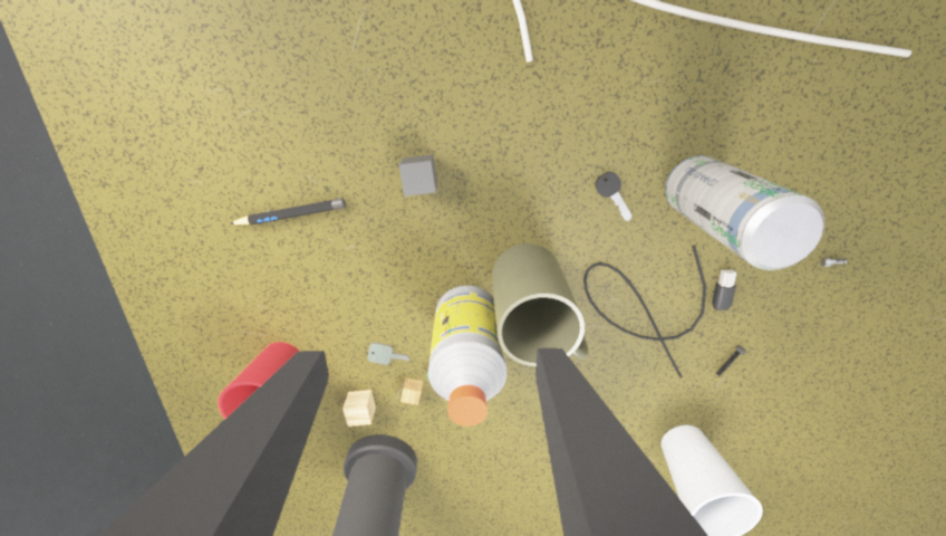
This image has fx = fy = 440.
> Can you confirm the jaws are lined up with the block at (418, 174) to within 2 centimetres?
no
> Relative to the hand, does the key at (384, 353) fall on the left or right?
Left for the key at (384, 353).
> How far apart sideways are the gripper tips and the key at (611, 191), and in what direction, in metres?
Maybe 0.143 metres to the right.
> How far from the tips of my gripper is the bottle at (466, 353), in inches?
The fingertips are 9.8 inches from the bottle at (466, 353).
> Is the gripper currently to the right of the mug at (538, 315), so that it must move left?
no
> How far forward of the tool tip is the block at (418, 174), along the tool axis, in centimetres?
That'd be 28.1 centimetres.
